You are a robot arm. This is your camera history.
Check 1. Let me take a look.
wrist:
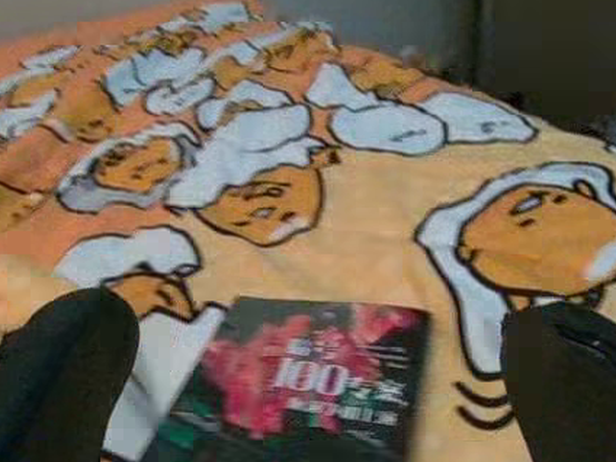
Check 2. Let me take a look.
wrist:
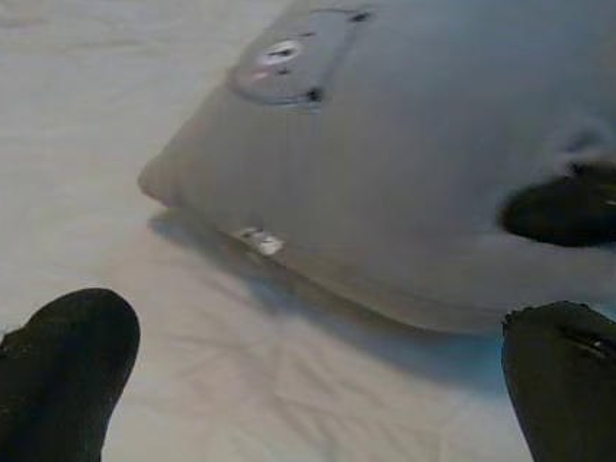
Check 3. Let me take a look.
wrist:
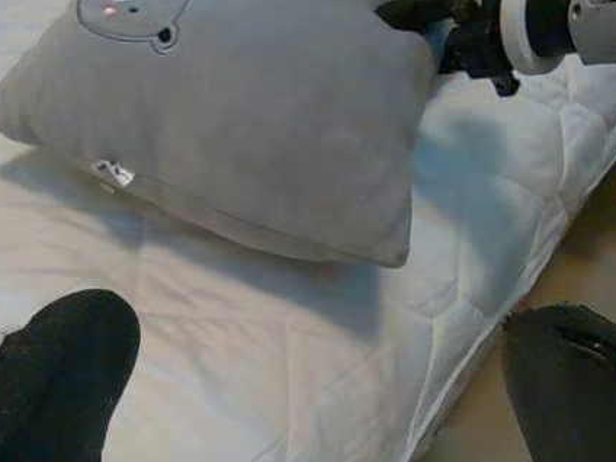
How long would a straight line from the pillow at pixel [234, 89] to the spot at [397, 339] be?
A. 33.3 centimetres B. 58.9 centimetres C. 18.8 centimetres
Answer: C
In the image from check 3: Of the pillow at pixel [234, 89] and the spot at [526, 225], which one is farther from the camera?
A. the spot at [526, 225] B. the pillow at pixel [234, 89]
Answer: A
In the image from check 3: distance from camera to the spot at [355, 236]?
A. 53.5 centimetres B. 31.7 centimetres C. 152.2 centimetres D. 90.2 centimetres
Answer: B
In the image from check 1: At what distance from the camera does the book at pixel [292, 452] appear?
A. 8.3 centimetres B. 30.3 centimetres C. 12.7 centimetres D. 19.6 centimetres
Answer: B
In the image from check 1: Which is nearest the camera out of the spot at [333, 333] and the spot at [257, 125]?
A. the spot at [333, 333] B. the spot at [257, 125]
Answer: A
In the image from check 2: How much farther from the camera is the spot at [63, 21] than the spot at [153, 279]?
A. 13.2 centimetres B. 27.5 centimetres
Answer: B
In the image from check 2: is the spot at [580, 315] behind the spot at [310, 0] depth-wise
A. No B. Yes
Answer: A
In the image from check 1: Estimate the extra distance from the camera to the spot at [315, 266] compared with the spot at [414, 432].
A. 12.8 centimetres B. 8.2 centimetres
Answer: A
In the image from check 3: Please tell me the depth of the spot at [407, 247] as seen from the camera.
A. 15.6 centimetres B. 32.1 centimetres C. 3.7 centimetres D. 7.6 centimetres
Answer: B
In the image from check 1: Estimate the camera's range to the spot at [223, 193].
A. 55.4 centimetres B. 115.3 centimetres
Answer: A
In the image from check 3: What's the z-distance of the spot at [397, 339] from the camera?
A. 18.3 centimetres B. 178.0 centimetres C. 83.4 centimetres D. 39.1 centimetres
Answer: D
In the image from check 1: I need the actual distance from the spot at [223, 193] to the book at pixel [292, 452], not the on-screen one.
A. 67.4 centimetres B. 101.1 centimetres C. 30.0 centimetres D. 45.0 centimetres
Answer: C
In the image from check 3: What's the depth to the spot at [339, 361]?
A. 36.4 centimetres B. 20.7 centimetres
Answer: A
